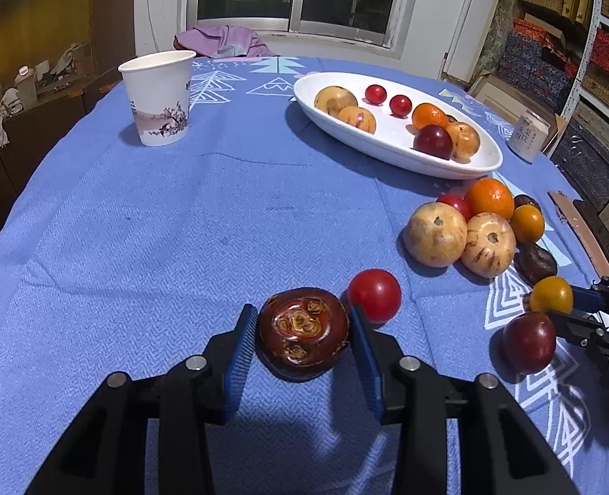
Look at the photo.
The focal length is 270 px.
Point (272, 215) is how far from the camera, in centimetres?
17.4 centimetres
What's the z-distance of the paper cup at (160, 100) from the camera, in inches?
7.3 inches
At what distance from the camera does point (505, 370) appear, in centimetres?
11.9 centimetres
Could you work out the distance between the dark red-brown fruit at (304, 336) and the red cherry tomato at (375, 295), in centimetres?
3.9 centimetres
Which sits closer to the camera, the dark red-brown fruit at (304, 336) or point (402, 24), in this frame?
The dark red-brown fruit at (304, 336)
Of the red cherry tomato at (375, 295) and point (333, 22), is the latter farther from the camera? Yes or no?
Yes
